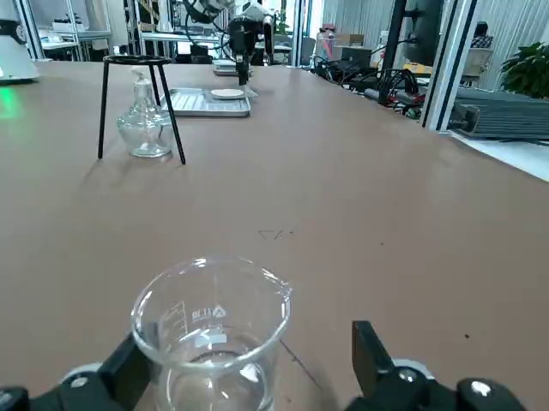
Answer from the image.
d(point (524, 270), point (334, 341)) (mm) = 190
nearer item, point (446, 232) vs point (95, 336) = point (95, 336)
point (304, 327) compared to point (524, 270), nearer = point (304, 327)
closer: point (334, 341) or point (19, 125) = point (334, 341)
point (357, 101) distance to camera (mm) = 930
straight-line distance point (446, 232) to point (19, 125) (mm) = 672
